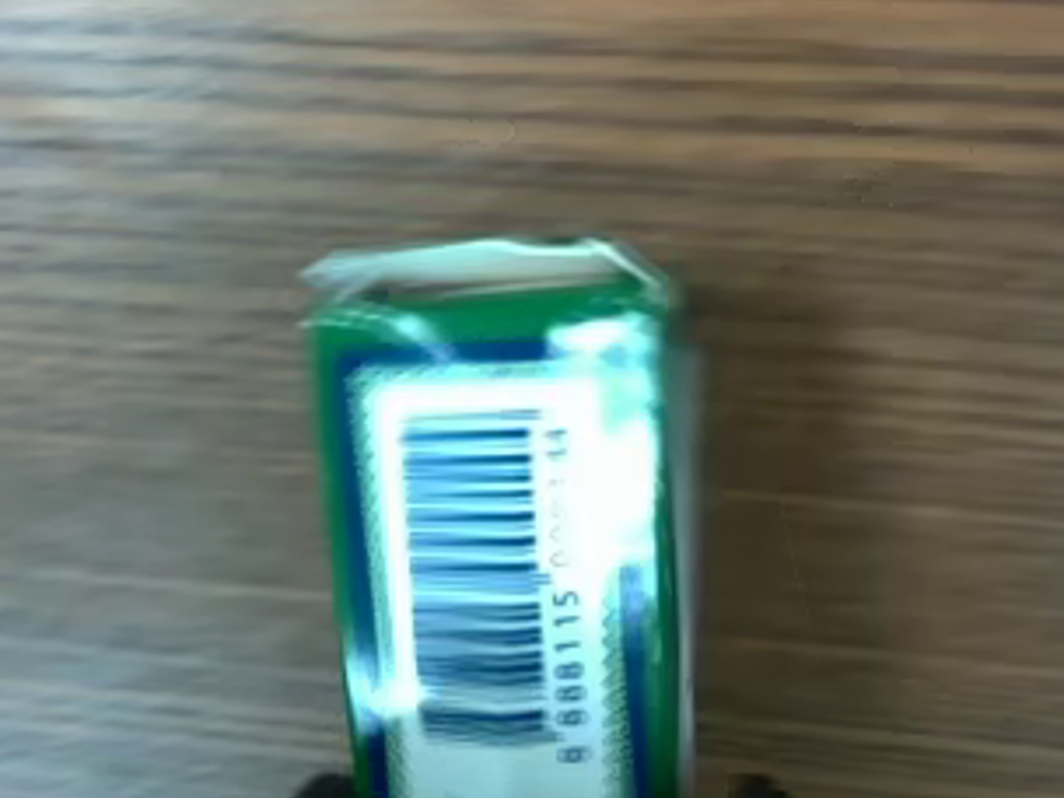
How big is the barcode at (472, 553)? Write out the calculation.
Physical size ≈ 2.3 cm
Edge pixels: (469, 415), (478, 744)
Apparent size = √((478 - 469)² + (744 - 415)²) = 329 px
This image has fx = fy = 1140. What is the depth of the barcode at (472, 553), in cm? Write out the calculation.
Depth = focal length × physical size / apparent size = 1140 × 2.3 / 329 = 8.0 cm
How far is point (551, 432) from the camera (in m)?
0.076
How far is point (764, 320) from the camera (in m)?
0.108
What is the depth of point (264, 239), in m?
0.112
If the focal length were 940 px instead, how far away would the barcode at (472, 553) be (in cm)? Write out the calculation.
Depth = focal length × physical size / apparent size = 940 × 2.3 / 329 = 6.6 cm
